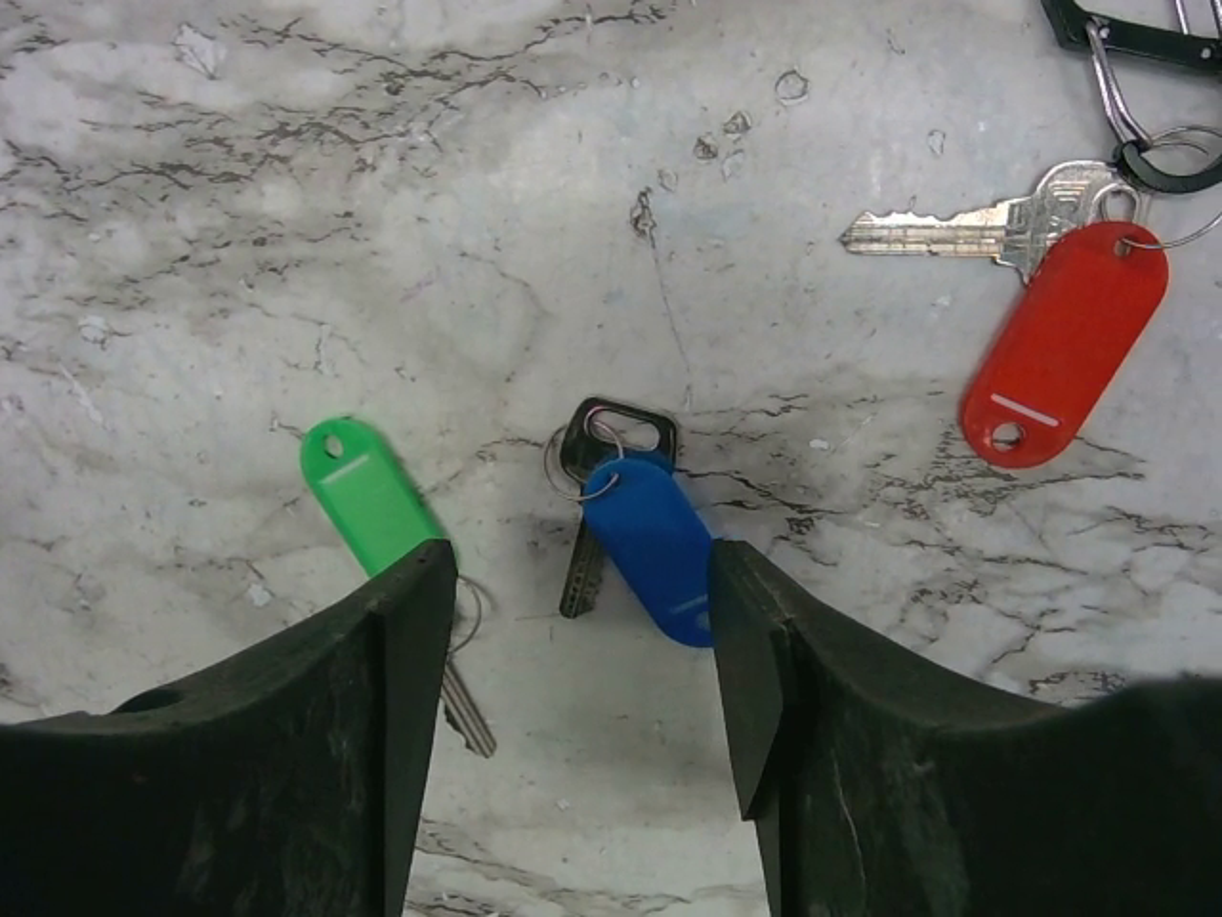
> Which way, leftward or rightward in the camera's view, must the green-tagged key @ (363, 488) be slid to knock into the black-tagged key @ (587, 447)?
rightward
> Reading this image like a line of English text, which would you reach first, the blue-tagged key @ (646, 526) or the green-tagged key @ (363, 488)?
the green-tagged key
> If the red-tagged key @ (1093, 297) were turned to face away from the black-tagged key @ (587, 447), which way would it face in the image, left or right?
right
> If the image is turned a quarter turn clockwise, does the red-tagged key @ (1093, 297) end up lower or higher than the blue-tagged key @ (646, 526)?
lower
